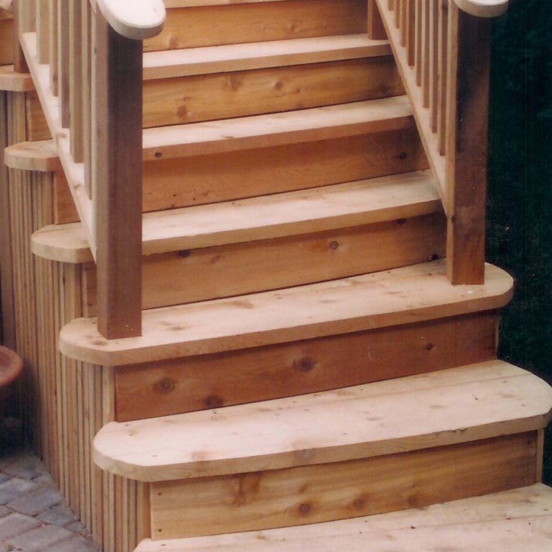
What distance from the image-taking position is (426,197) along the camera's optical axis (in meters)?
3.58

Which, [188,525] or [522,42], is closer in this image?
[188,525]

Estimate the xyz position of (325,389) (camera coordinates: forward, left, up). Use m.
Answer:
(3.21, -0.15, -0.33)

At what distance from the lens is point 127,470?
8.99ft

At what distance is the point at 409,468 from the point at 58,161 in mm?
1415

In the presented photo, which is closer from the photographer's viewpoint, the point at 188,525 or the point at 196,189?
the point at 188,525

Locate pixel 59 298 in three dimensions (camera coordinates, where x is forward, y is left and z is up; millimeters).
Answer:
(3463, 689, -73)

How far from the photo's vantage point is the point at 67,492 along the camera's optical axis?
358cm

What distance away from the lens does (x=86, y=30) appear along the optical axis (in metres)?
2.90

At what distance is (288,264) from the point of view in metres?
3.39

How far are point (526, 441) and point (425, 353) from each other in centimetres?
40

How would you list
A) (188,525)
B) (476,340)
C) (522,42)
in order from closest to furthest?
(188,525) → (476,340) → (522,42)

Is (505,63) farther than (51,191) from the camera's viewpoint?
Yes

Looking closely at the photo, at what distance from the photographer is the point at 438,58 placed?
11.0 ft

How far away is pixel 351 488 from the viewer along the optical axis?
9.67 feet

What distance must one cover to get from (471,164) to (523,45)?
120 inches

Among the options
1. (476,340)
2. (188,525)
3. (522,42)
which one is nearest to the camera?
(188,525)

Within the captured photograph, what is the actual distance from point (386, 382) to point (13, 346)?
166cm

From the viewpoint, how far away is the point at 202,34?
395 centimetres

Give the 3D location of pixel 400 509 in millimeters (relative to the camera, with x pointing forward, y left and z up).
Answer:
(3020, -344, -643)

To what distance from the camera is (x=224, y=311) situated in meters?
3.19

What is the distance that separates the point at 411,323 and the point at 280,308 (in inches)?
15.7

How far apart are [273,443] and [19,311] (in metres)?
1.53
